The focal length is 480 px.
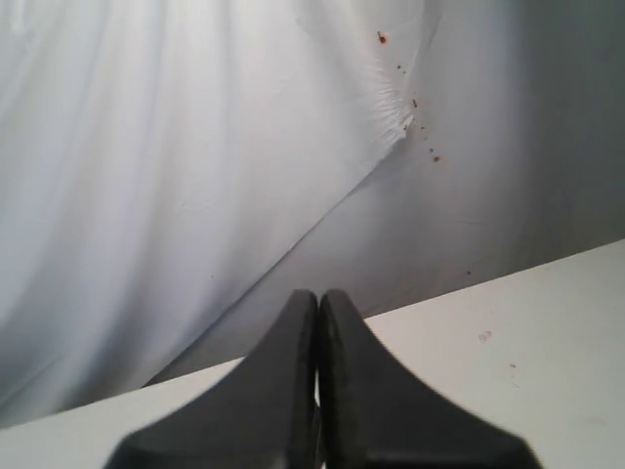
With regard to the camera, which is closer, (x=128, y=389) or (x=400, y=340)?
(x=400, y=340)

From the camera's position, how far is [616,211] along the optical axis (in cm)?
83.8

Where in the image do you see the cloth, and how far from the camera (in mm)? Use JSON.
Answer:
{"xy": [381, 38], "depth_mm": 798}

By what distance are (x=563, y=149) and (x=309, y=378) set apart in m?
0.86

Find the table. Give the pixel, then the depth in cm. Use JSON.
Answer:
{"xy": [527, 332], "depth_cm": 54.5}

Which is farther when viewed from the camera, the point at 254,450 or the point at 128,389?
the point at 128,389

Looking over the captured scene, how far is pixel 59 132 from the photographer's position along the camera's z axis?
874mm

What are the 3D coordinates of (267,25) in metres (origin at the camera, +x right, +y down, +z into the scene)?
(-0.074, -0.318, 0.810)

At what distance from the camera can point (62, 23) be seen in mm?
827

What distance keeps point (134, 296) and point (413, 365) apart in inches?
24.33

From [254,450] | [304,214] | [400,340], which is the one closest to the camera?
[254,450]

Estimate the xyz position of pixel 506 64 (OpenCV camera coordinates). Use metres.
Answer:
(0.317, -0.245, 0.789)

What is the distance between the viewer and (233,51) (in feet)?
2.71

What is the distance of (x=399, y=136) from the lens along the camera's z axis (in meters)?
0.83

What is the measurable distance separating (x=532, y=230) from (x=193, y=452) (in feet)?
2.99

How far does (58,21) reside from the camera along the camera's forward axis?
82.7 cm

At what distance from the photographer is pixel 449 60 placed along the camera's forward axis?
796mm

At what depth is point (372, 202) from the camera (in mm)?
878

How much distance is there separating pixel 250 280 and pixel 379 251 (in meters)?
0.26
